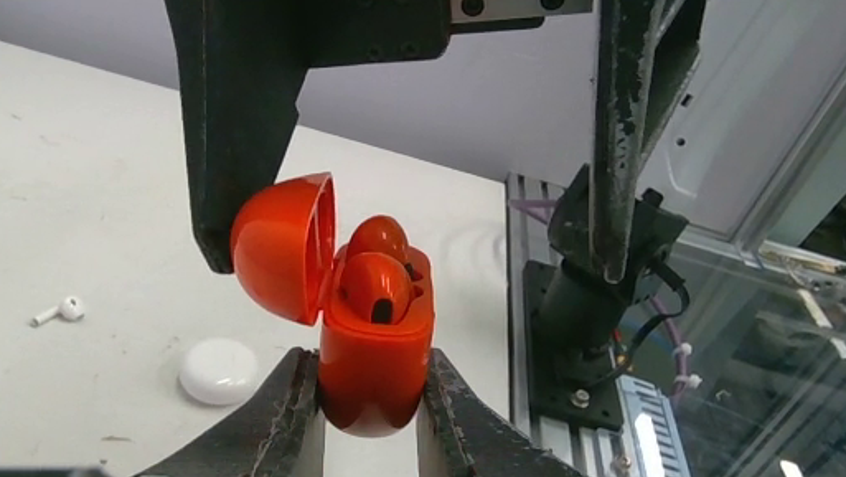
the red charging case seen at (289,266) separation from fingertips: 2 inches
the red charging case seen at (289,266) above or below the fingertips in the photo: above
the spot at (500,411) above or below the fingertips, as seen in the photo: below
